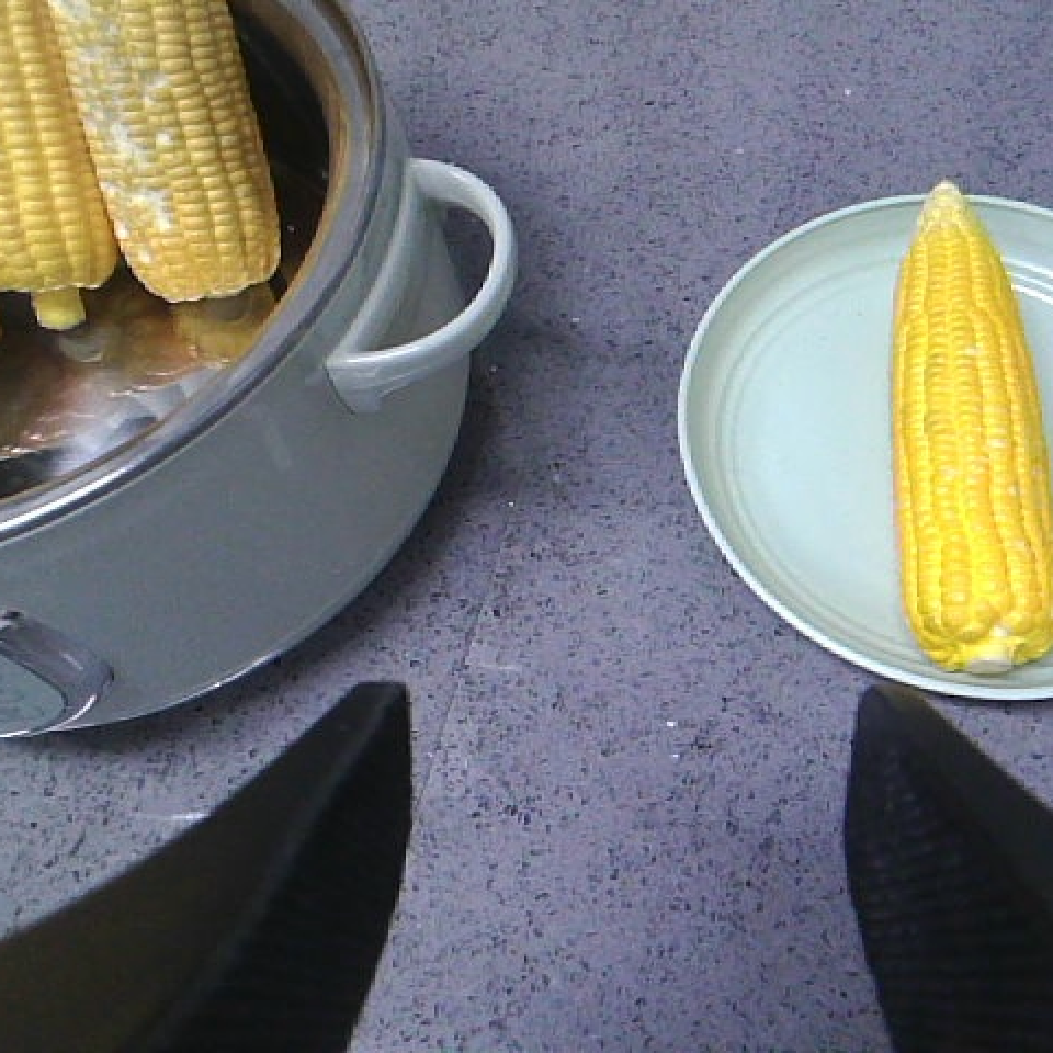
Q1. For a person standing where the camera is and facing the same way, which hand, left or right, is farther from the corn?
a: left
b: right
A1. a

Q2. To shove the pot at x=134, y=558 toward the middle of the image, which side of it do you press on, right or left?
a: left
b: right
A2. a

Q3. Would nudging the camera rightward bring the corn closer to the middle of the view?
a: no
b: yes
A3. b

